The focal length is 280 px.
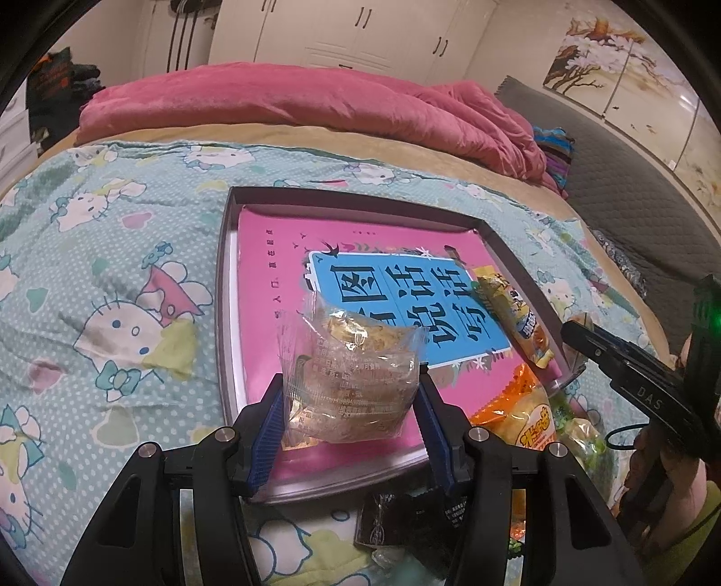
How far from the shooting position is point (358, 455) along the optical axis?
13.2 centimetres

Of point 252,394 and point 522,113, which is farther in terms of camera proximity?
point 522,113

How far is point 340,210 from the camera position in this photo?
0.260m

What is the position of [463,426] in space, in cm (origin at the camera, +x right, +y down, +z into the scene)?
(3.6, 3.9, 8.1)

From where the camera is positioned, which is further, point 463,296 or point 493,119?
point 493,119

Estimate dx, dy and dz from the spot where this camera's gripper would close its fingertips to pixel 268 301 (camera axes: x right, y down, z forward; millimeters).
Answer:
(-58, -39, 49)

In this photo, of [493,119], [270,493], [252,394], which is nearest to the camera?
[270,493]

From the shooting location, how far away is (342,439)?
0.356ft

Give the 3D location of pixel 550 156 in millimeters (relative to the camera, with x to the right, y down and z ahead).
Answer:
(1141, -892, 1142)

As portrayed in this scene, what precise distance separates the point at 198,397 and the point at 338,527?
10.1cm

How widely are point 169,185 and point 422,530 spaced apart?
36.1cm

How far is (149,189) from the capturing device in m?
0.216

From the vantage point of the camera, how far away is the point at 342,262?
0.749ft

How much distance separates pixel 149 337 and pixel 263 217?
14.0cm

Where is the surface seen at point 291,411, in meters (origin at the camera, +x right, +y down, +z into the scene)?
(-0.026, 0.043, 0.108)

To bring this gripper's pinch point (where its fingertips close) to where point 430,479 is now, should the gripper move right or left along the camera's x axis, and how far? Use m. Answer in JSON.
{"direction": "right", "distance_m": 0.045}

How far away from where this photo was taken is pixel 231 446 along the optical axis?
69 mm

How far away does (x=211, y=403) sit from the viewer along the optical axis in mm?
129

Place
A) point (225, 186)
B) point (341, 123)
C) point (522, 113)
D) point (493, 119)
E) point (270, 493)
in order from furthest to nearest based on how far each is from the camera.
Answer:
point (522, 113) > point (493, 119) > point (341, 123) > point (225, 186) > point (270, 493)

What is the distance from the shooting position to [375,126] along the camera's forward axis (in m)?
0.518

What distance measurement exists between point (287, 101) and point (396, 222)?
36.3cm

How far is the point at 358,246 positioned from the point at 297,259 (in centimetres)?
6.2

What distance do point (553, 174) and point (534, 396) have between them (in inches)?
66.91

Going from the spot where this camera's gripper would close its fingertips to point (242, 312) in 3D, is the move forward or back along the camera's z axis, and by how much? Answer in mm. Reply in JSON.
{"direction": "forward", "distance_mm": 37}

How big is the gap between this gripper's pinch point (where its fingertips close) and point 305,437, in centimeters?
4.0

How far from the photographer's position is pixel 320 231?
9.61 inches

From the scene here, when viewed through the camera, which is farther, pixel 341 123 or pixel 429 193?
pixel 341 123
